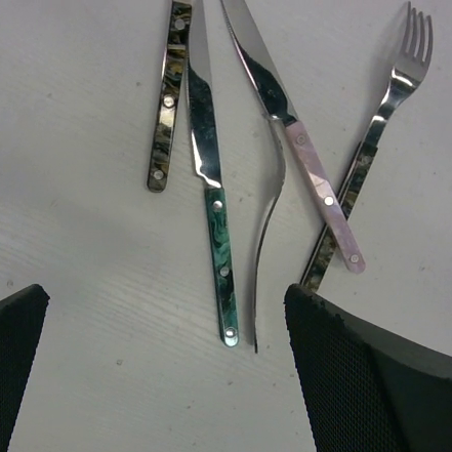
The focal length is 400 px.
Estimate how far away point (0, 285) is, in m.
0.262
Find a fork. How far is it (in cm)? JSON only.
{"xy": [406, 77], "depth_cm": 26.5}
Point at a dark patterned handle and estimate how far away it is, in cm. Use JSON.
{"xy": [214, 197], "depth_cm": 27.0}
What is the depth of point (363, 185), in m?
0.293
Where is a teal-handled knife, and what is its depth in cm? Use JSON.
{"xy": [199, 69], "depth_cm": 25.7}
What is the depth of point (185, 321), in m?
0.288
